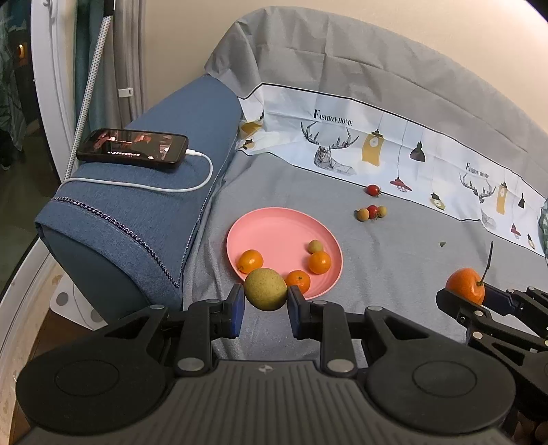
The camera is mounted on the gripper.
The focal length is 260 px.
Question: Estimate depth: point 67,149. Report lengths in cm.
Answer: Approx. 78.7 centimeters.

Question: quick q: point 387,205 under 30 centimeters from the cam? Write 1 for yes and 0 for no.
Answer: 0

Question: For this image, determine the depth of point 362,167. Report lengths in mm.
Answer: Approx. 705 millimeters.

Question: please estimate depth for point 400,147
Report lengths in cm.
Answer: Approx. 72.3 centimeters.

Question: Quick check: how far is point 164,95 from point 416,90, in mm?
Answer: Approx. 972 millimeters.

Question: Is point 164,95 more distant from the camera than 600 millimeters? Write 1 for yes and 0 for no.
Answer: 1

